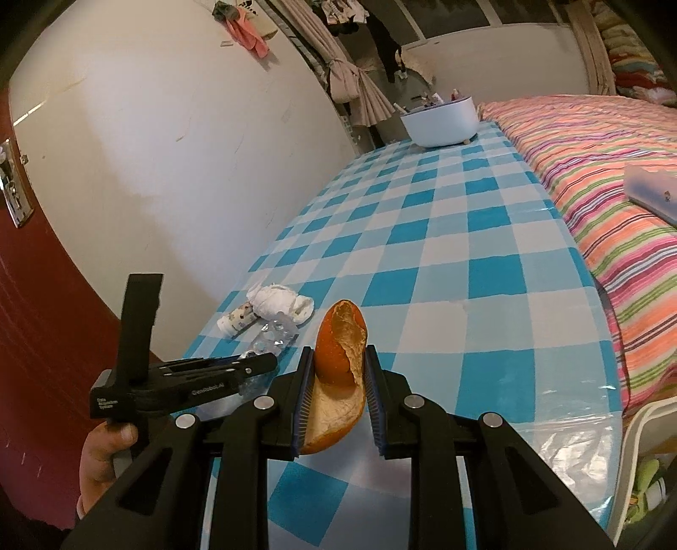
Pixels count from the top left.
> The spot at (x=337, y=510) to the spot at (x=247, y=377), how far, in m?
Approx. 0.132 meters
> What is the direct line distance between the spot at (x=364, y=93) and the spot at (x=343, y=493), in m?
Approx. 1.838 meters
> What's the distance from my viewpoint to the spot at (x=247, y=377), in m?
Approx. 0.205 meters
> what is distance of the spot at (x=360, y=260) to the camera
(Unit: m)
Approx. 0.348 meters
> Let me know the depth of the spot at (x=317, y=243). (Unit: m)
Approx. 0.462 meters
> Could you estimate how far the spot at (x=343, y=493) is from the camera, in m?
Approx. 0.134 meters
